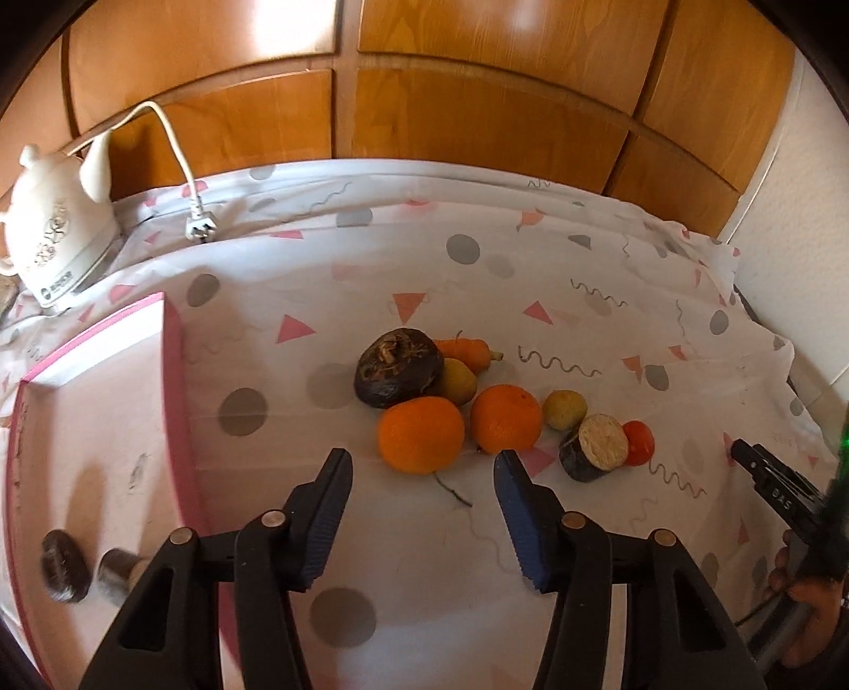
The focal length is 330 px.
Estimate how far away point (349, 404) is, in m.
0.18
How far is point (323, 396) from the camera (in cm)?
17.6
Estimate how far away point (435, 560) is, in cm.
13.5
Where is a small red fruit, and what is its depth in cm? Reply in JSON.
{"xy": [638, 442], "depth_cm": 16.4}
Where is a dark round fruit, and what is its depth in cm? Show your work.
Position in the image: (398, 368)
Edge pixels: (353, 382), (439, 351)
Size in the image = √((439 − 353)² + (382 − 351)²) = 91 px
Real size ≈ 4.8 cm
Depth = focal length × real size ÷ size in the image = 330 × 4.8 ÷ 91 = 17.4 cm
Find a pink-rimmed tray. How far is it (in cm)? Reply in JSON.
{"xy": [173, 367], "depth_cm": 15.1}
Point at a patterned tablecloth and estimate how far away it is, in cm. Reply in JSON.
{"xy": [531, 255], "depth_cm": 28.4}
